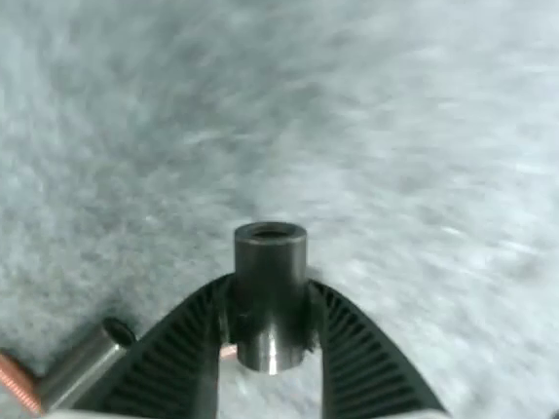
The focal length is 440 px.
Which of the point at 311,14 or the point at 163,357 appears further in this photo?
the point at 311,14

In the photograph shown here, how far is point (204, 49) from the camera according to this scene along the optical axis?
0.168m

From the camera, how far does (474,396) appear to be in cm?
19.3

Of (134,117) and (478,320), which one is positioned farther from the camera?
(478,320)

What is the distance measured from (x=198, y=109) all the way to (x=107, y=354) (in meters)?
0.097

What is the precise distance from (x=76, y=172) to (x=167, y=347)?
10.2cm

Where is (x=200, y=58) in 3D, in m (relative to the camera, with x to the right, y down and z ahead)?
(-0.030, -0.057, 0.169)

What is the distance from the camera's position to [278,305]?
116 mm

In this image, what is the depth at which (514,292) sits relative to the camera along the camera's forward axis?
191 mm

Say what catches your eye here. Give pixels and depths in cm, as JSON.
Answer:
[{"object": "dark sleeve", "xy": [270, 259], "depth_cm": 11.4}]

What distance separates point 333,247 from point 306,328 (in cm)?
6.2

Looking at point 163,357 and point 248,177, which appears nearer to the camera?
point 163,357

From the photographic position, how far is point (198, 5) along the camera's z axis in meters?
0.167

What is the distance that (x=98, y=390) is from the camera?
3.13 inches

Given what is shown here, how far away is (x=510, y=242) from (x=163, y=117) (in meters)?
0.154

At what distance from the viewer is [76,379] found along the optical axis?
6.41 inches

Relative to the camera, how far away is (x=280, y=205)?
17.7 cm

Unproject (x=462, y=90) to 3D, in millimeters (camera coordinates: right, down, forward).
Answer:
(76, -50, 180)
